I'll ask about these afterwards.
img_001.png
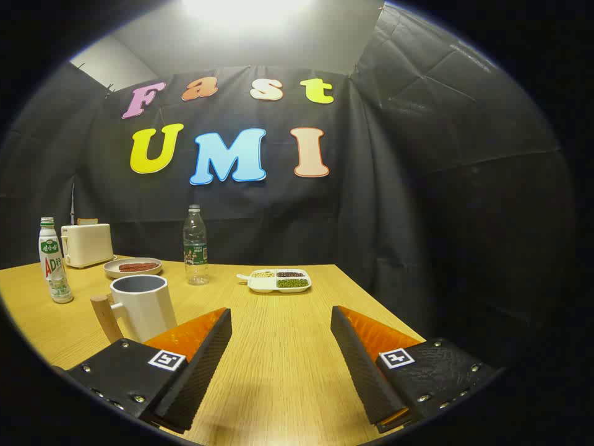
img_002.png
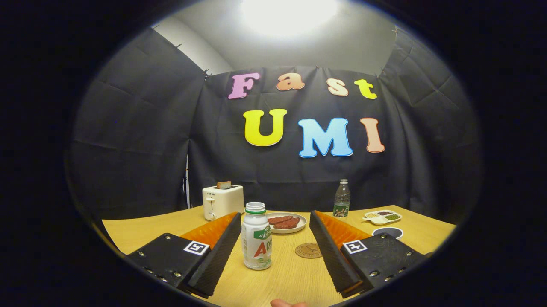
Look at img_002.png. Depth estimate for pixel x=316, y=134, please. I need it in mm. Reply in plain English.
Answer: Looks like 881 mm.
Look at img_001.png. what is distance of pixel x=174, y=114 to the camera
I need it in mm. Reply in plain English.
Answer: Its depth is about 795 mm.
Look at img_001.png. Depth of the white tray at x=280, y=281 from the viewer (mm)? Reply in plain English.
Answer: It's about 478 mm away.
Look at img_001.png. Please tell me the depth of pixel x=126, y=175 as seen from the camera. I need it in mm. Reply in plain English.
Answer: Roughly 745 mm from the viewpoint.
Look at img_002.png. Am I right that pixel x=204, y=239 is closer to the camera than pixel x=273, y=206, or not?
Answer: Yep.
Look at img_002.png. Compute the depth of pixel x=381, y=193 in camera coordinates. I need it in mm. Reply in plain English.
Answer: Roughly 737 mm from the viewpoint.
